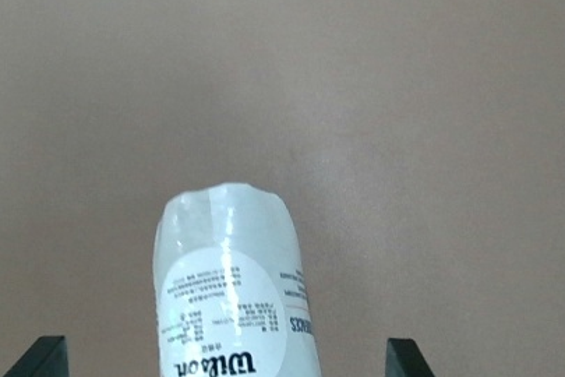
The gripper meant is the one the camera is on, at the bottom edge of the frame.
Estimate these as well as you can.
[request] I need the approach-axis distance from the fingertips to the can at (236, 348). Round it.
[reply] 5 cm
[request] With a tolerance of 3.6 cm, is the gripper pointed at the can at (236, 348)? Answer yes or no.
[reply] Yes
